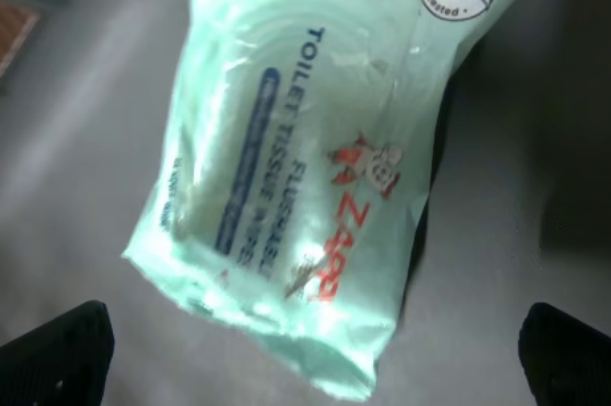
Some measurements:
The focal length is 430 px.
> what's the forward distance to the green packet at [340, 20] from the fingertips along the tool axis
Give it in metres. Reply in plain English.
The axial distance from the jaws to the green packet at [340, 20] is 0.019 m.
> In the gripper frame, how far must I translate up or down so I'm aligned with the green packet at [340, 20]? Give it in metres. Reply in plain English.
The up/down offset of the green packet at [340, 20] from the tool axis, in gripper coordinates, is 0.062 m up.
